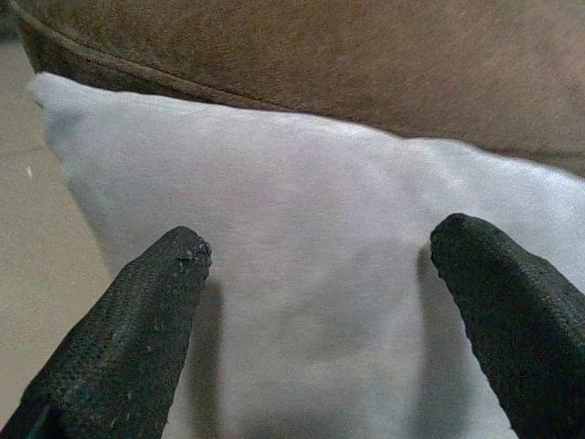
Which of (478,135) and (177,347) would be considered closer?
(177,347)

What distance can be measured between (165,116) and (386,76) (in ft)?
0.353

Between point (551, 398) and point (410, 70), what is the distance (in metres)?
0.161

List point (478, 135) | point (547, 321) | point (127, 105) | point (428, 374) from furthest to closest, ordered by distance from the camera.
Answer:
point (478, 135) > point (127, 105) > point (428, 374) > point (547, 321)

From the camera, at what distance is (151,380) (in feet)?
0.226

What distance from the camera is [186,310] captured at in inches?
3.46

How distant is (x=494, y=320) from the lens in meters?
0.076

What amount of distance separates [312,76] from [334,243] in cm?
10.1

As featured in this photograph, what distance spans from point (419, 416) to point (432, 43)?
171 millimetres

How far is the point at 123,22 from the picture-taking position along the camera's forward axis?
0.679 feet

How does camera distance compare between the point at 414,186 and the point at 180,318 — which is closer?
the point at 180,318

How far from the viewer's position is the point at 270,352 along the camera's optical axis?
0.389 feet

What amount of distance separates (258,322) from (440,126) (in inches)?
5.34

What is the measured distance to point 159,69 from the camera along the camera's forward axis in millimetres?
199

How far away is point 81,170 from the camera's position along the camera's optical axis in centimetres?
14.6

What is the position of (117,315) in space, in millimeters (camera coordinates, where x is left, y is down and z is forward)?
(31, 16, 65)

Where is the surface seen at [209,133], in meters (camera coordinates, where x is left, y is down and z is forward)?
(0.032, -0.033, 0.138)

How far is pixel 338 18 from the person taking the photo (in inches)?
7.46

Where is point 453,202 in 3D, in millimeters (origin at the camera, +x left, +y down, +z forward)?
(-55, -7, 128)

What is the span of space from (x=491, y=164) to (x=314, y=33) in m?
0.110

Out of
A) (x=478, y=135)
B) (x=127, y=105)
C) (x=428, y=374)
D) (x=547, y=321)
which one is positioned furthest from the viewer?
(x=478, y=135)

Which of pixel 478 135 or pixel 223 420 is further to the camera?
pixel 478 135

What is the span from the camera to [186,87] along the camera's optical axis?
0.641ft
